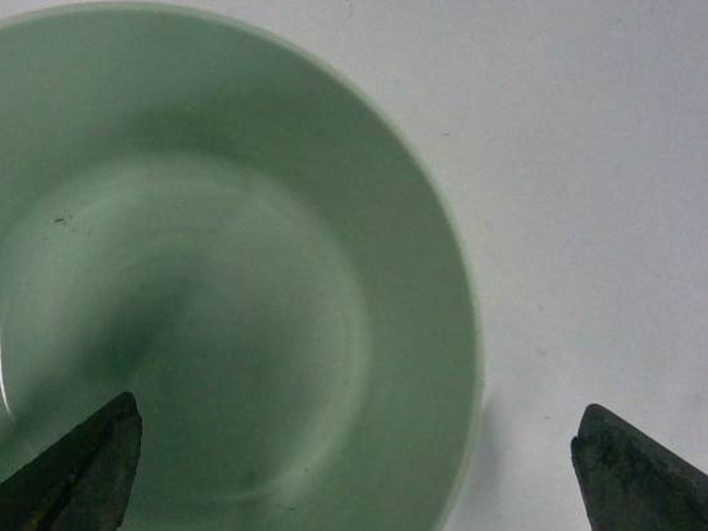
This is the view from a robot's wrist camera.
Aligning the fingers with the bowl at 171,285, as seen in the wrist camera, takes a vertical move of 0.7 cm up.
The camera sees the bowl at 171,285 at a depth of 13.0 cm.
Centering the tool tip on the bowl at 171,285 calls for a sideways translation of 4.4 cm to the left.
